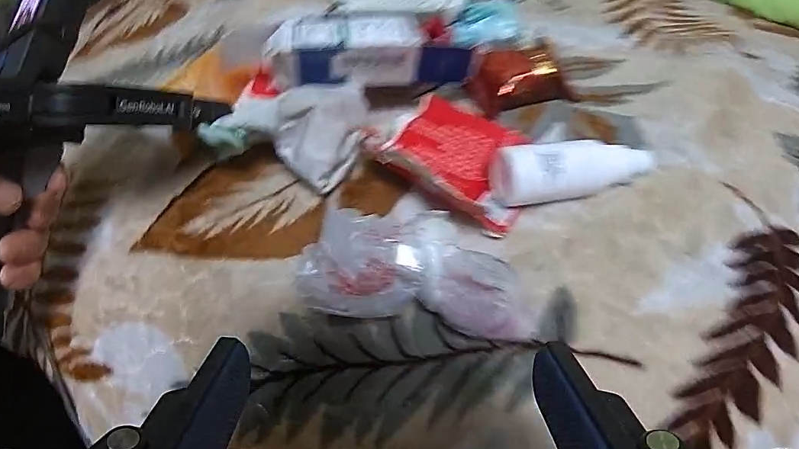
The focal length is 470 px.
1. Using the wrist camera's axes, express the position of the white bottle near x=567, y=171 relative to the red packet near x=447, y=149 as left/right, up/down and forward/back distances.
5.6 cm to the right, 1.4 cm down and 3.0 cm back
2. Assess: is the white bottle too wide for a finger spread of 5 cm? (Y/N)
N
